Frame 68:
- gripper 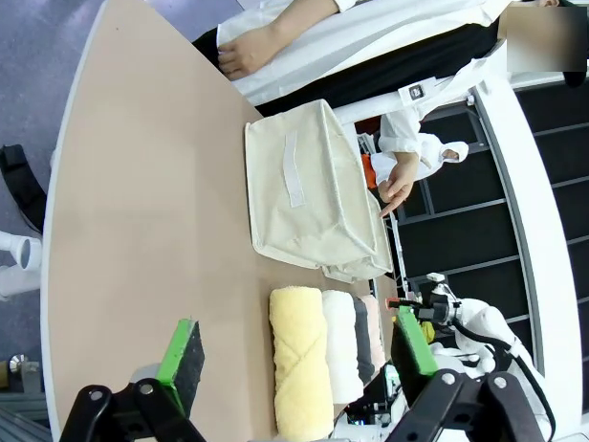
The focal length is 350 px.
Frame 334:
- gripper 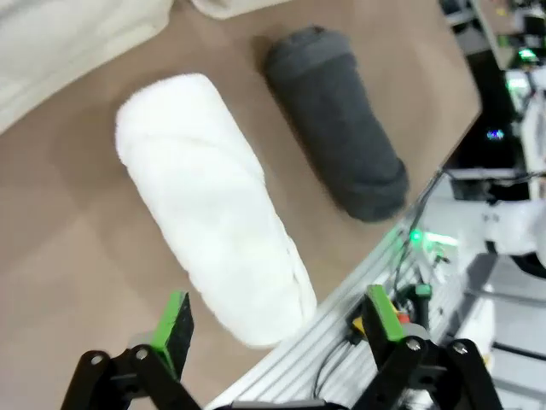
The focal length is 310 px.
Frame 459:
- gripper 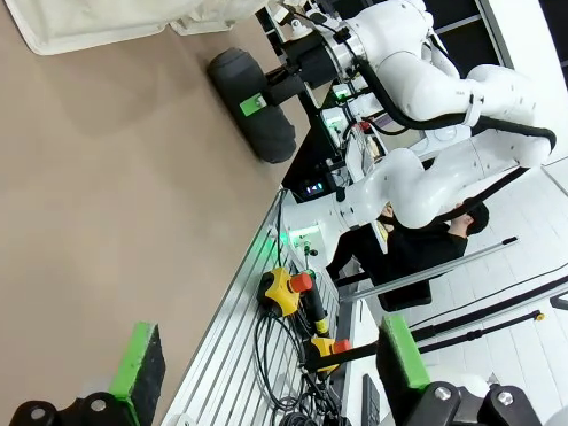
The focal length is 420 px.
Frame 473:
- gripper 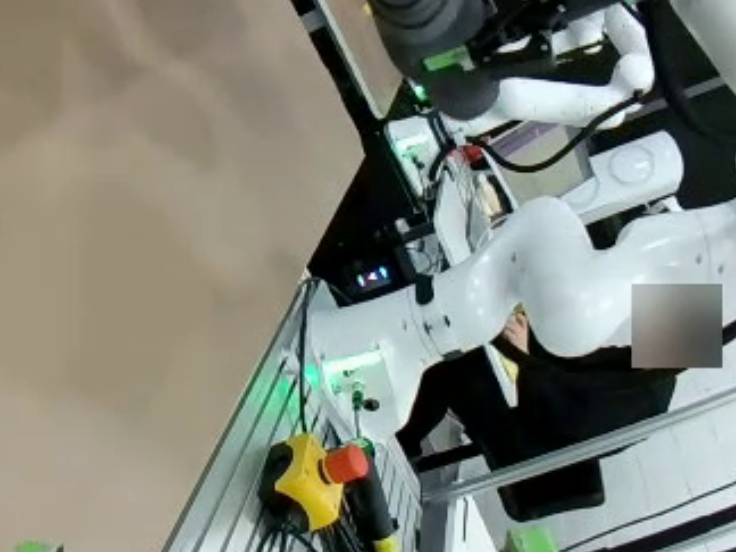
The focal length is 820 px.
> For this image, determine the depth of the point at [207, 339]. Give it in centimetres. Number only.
53.7
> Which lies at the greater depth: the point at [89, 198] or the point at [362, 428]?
point at [362, 428]
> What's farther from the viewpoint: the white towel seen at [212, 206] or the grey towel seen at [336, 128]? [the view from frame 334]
grey towel
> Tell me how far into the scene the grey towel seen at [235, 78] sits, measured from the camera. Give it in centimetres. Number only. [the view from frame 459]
62.4
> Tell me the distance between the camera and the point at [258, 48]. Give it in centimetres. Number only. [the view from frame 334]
29.1
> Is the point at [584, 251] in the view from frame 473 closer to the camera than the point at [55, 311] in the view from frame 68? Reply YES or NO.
NO
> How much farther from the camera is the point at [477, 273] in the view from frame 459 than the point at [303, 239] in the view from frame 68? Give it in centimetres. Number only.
251.5
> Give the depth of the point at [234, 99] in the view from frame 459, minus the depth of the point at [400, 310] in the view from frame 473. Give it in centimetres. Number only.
-43.9
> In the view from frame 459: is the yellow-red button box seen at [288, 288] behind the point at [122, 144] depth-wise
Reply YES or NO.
YES
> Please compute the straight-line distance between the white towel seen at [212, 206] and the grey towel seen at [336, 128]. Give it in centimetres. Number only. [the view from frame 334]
13.8
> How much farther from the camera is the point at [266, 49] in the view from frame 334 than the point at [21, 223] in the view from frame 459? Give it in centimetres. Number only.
4.0
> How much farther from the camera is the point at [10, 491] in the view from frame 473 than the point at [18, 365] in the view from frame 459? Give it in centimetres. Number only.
10.7
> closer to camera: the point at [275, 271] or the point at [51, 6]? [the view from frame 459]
point at [51, 6]
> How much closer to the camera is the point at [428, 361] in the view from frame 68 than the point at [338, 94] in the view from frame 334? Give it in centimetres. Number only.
15.3
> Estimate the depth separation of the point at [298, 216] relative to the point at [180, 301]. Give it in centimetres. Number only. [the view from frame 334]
19.3
